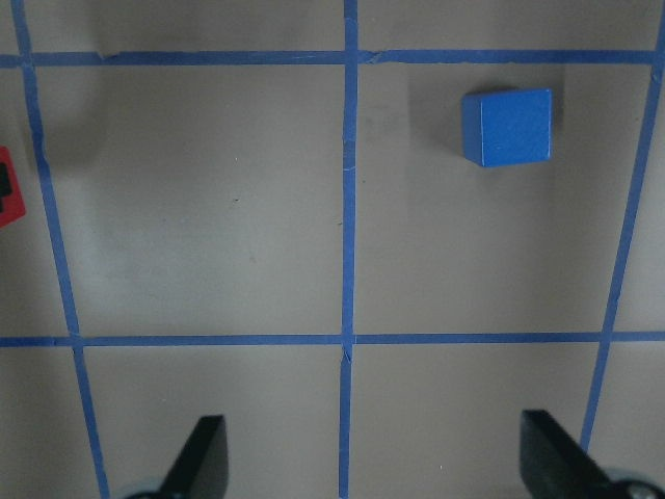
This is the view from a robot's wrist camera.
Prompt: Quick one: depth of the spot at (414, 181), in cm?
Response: The depth is 39.5 centimeters.

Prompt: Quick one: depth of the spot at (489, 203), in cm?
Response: The depth is 40.1 centimeters.

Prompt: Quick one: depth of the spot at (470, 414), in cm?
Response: The depth is 46.6 centimeters.

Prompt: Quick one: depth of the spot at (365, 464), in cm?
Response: The depth is 48.2 centimeters.

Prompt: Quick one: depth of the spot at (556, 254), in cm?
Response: The depth is 41.6 centimeters.

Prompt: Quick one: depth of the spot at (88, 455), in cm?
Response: The depth is 47.4 centimeters.

